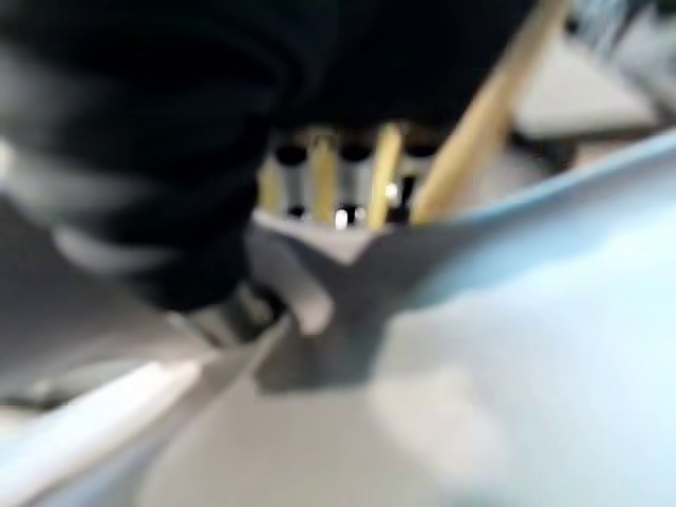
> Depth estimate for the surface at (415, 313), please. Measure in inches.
roughly 5.0 inches
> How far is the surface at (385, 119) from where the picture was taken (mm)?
roughly 97 millimeters
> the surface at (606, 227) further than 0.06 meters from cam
yes
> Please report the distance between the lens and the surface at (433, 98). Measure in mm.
roughly 93 millimeters
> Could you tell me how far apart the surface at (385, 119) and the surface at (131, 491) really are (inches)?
roughly 5.0 inches
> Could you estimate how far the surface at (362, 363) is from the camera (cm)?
roughly 12.0 centimeters
